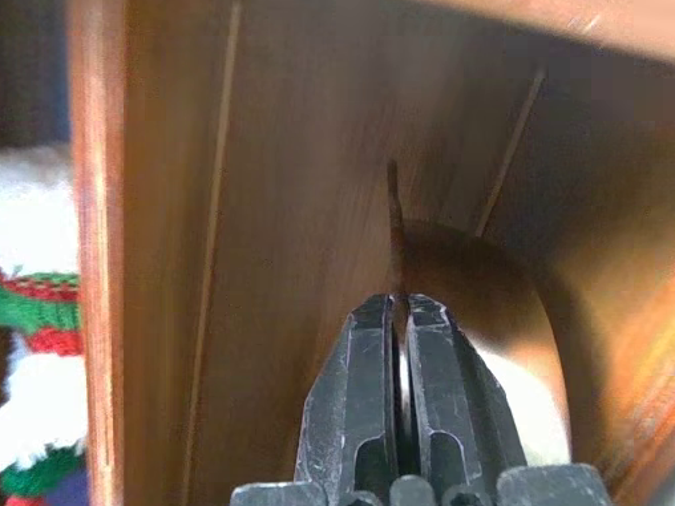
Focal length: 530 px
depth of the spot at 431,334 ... 88 mm
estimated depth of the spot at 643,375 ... 128 mm
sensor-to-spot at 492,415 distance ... 75 mm
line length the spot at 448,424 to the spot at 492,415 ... 8 mm
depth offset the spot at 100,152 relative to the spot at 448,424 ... 36 mm
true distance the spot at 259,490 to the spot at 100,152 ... 77 mm
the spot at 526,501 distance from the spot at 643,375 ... 87 mm
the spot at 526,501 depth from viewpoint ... 60 mm
